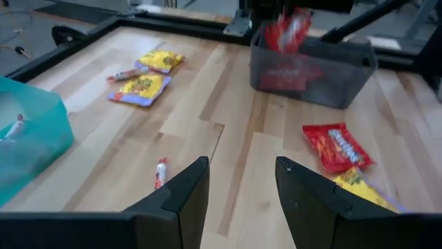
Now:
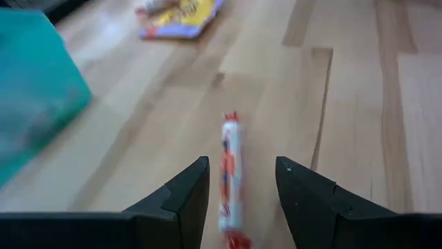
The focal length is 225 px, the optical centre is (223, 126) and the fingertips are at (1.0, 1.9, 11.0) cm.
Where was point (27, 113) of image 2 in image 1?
[36, 149]
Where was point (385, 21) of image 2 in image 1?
[255, 112]
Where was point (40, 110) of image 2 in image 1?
[44, 148]
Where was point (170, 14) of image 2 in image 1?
[132, 85]
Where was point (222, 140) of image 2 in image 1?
[156, 173]
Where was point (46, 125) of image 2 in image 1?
[45, 158]
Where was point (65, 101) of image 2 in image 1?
[59, 143]
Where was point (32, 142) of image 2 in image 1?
[35, 169]
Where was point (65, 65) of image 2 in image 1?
[63, 121]
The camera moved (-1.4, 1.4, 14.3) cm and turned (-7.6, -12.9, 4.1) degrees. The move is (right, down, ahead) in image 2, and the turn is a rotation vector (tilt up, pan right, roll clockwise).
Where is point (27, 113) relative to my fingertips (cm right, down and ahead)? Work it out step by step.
Same point in image 1: (36, 149)
Lens distortion: small
With the camera's turn undone = (36, 149) rotated by (7.6, 12.9, -4.1) degrees = (111, 128)
Shift in x = 111 - 27 = 84 px
Pixels from centre = 111 - 223 = -112 px
Depth = (focal length × move right - pixels from centre × move ahead) / shift = (225 × (-1.4) - (-112) × 14.3) / 84 = (-315 - (-1601.6)) / 84 = 1286.6 / 84 = 15.3 cm
Right of the camera ≈ -13.5 cm
Down from the camera ≈ -0.9 cm
From the fingertips = (right, down, depth) - fingertips = (-13.5, -0.9, 15.3) - (1.0, 1.9, 11.0) = (-14.5, -2.8, 4.3) cm
Would closing now pinch that exact spot? no
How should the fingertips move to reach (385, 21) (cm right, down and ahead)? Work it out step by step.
Same point in image 1: (255, 112)
Lens distortion: small
With the camera's turn undone = (255, 112) rotated by (7.6, 12.9, -4.1) degrees = (308, 75)
Shift in x = 308 - 385 = -77 px
Pixels from centre = 308 - 223 = 85 px
Depth = (focal length × move right - pixels from centre × move ahead) / shift = (225 × (-1.4) - 85 × 14.3) / (-77) = (-315 - 1215.5) / (-77) = -1530.5 / (-77) = 19.9 cm
Right of the camera ≈ 14.6 cm
Down from the camera ≈ -9.5 cm
From the fingertips = (right, down, depth) - fingertips = (14.6, -9.5, 19.9) - (1.0, 1.9, 11.0) = (13.6, -11.4, 8.9) cm
Would closing now pinch that exact spot? no
